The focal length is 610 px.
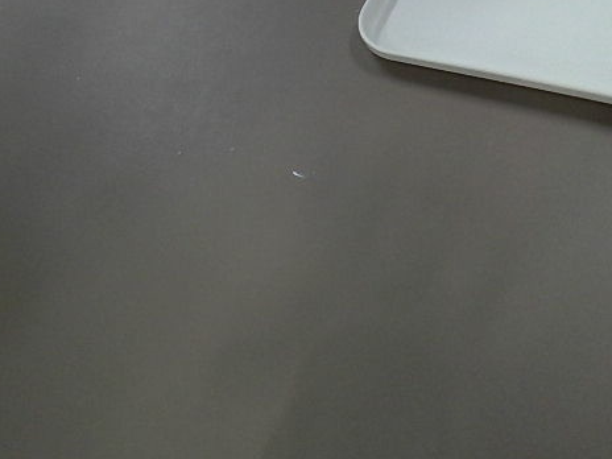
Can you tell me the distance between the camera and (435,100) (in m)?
0.373

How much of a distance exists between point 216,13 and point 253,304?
24.2 centimetres

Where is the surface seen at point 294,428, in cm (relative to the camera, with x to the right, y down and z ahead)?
(-0.6, 9.8, 30.5)

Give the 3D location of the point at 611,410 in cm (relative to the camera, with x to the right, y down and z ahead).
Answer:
(13.5, 8.0, 27.5)

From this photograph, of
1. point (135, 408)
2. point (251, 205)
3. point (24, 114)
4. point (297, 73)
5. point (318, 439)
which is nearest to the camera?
point (318, 439)

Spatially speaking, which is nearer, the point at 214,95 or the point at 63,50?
the point at 214,95

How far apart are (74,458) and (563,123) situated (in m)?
0.325

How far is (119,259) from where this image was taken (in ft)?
1.242

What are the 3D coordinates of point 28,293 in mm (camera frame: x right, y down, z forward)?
(-175, 40, 383)

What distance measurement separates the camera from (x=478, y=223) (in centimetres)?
33.0

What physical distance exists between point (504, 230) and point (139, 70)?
29.0cm

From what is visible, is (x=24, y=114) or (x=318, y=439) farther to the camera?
(x=24, y=114)

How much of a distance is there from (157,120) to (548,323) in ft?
0.926

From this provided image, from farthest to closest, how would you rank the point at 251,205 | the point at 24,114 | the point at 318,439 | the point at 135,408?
1. the point at 24,114
2. the point at 251,205
3. the point at 135,408
4. the point at 318,439

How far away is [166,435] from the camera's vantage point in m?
0.319

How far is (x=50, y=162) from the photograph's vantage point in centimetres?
43.1

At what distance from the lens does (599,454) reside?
10.57 inches

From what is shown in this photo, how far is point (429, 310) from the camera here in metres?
0.315

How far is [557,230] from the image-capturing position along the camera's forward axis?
318 mm

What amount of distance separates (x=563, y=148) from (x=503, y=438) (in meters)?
0.160

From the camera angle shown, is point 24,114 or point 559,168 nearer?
point 559,168

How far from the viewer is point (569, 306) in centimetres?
29.9

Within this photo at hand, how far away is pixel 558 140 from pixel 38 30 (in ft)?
1.379
